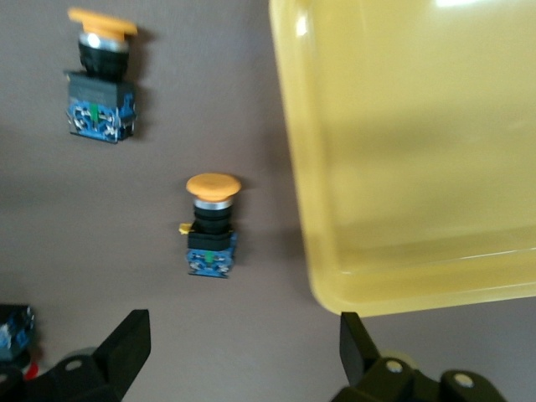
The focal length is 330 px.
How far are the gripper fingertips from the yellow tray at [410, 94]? 18.9 cm
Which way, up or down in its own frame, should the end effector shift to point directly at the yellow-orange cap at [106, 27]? up
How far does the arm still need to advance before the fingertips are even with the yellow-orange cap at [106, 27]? 5.1 cm
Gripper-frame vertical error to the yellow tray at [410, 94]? up 12.9 cm
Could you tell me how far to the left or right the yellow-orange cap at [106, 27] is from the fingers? left 8.8 cm
